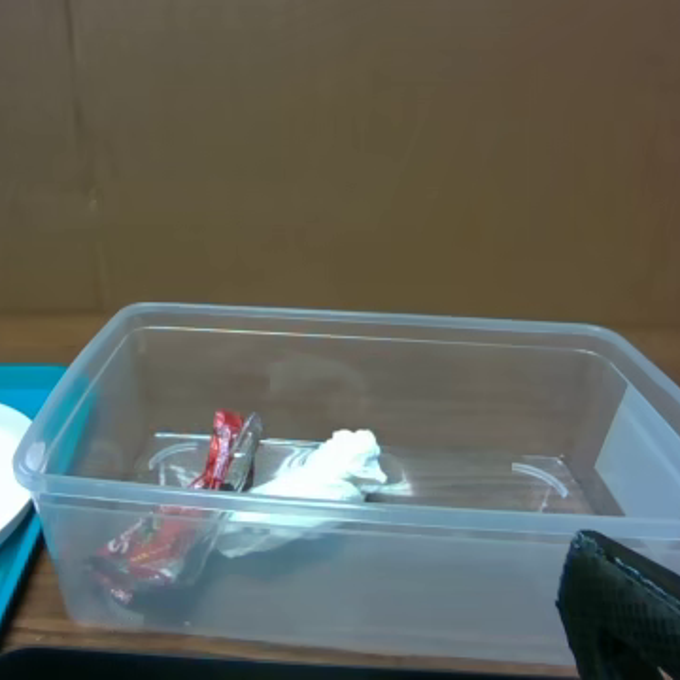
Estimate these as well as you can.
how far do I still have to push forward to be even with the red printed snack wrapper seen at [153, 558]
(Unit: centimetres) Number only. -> 13.3
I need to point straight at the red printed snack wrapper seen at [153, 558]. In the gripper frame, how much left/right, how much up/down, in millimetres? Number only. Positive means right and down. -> [-50, 129]
